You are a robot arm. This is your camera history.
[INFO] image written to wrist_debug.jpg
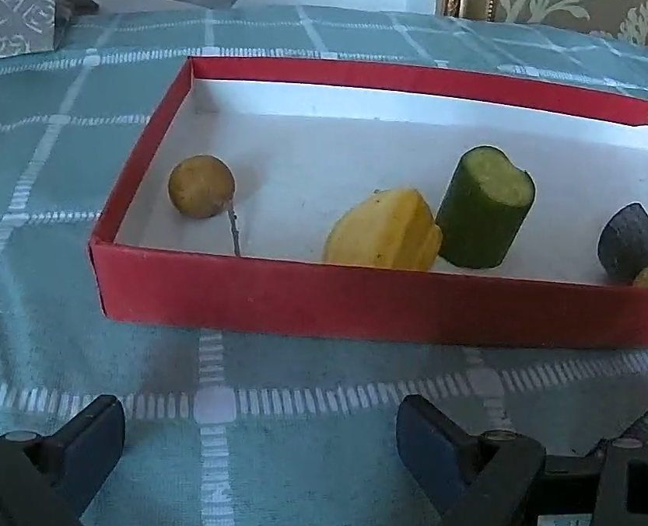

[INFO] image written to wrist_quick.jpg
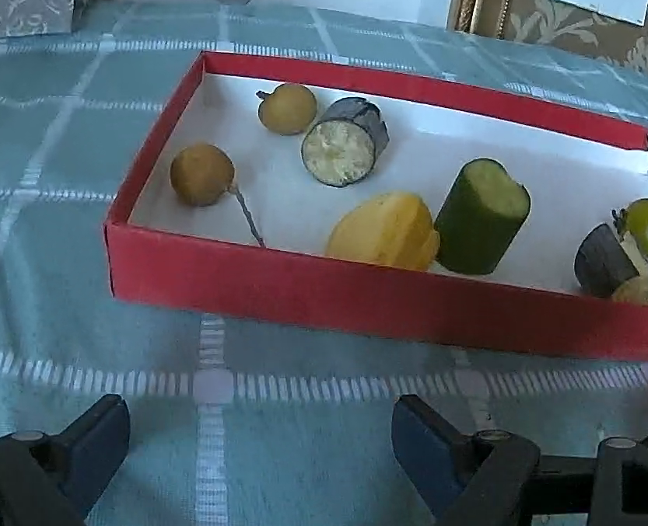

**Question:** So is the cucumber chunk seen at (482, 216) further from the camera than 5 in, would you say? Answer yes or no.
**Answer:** Yes

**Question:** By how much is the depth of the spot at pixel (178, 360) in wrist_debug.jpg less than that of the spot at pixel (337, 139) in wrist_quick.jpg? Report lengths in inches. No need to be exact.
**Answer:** 3 in

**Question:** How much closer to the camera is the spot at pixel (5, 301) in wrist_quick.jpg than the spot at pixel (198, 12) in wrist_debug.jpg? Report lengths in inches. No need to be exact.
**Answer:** 13 in

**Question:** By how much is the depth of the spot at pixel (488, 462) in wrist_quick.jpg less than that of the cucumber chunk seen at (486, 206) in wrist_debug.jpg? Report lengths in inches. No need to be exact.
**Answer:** 5 in

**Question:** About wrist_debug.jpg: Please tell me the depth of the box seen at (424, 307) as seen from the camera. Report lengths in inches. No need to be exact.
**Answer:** 7 in

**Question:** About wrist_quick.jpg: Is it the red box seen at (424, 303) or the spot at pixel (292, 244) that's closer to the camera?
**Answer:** The red box seen at (424, 303)

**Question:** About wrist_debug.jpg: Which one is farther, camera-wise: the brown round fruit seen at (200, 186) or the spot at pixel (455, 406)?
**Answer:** The brown round fruit seen at (200, 186)

